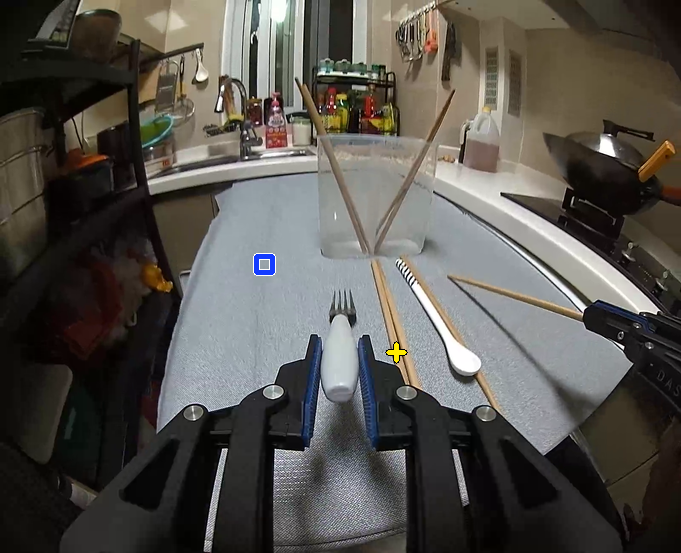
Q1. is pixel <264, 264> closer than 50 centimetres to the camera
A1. Yes

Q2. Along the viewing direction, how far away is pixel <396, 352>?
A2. 20.4 centimetres

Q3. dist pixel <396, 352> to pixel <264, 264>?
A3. 20.1 centimetres

